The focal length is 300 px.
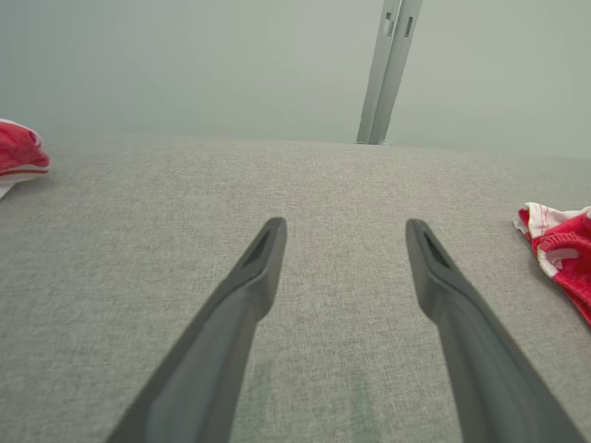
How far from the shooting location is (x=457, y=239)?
230mm

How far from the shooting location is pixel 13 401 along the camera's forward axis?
136 millimetres

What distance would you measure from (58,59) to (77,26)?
0.235ft

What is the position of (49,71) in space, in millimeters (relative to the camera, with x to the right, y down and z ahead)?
(-433, -265, 556)

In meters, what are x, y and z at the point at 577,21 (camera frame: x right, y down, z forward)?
(0.613, -0.439, 0.546)

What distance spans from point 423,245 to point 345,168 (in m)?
0.233

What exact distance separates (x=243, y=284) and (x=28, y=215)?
22.8 centimetres

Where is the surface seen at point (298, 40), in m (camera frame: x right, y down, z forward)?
(0.005, -0.339, 0.551)

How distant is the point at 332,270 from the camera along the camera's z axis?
0.197 metres

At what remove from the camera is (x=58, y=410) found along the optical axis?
0.443ft

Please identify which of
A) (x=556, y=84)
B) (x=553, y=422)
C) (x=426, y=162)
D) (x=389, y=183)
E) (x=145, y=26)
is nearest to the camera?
(x=553, y=422)

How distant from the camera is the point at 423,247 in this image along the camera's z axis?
89 mm

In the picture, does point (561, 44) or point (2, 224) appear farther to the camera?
point (561, 44)

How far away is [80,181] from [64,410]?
186 millimetres

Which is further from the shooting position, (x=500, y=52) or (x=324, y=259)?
(x=500, y=52)

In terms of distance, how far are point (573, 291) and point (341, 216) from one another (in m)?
0.175

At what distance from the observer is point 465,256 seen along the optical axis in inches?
8.45

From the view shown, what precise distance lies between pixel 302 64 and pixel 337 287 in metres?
0.524

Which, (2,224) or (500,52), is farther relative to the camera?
(500,52)

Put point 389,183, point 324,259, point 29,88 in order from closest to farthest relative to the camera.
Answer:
point 324,259, point 389,183, point 29,88

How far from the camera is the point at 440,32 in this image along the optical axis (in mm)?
557

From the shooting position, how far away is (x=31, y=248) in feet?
0.659

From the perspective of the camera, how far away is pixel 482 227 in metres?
0.244
